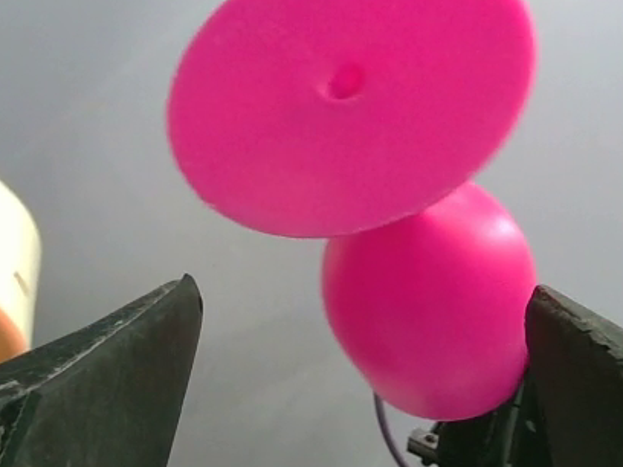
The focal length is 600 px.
Could you tell me how far apart the point at (203, 130) and the point at (277, 14) really are? Answer in mm.
=> Approx. 28 millimetres.
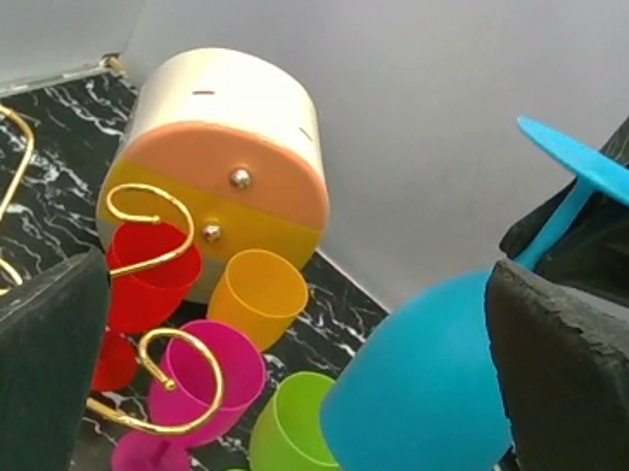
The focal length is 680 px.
Could you tell me how far apart the point at (467, 290) and the point at (187, 468) really are? Answer in mm.
=> Approx. 434 millimetres.
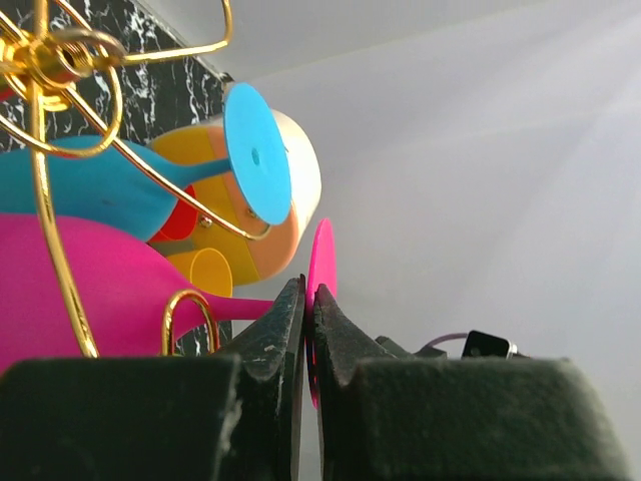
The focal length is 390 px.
Could you tell me how far apart the point at (603, 181) and the point at (83, 197) really are? Answer in mm.
=> Approx. 716 millimetres.
